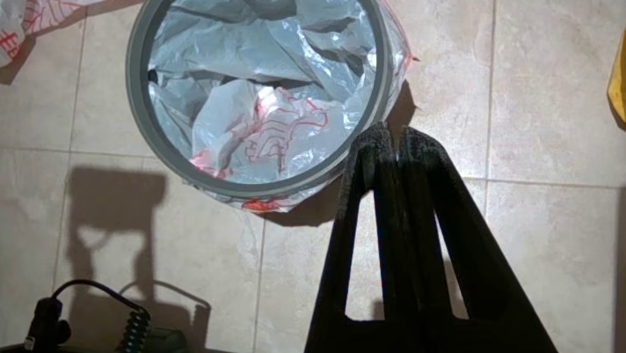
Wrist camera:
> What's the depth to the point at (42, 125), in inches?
34.5
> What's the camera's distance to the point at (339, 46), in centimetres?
61.5
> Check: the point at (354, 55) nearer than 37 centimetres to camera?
No.
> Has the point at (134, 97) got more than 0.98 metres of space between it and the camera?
No.
